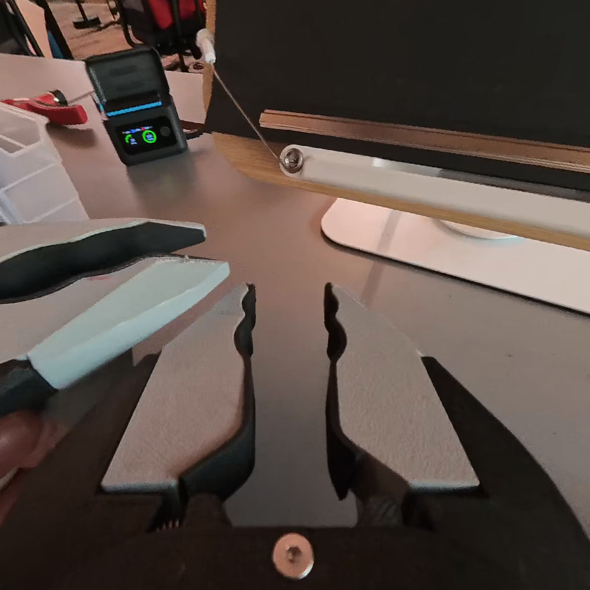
What is the depth value of the spot at pixel x=466, y=414?
=> 7.6 cm
What's the z-distance of the spot at pixel x=109, y=68 from the camera?
=> 37.7 cm
The spot at pixel x=333, y=199 and the spot at pixel x=118, y=421: which of them is farther from the lens?
=> the spot at pixel x=333, y=199
What's the distance to the spot at pixel x=342, y=164 from the camera position?
=> 16.5 cm
the depth at the spot at pixel x=435, y=288?
=> 23.5 cm
what's the real distance the spot at pixel x=435, y=288 to the spot at pixel x=366, y=277
=> 4.6 cm
